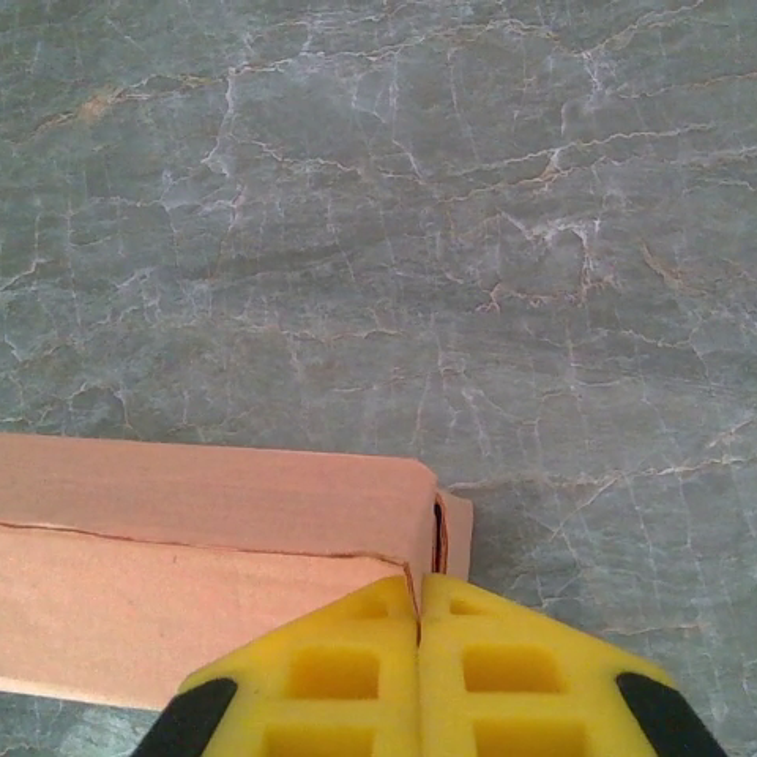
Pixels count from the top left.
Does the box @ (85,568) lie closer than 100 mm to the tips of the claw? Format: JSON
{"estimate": true}
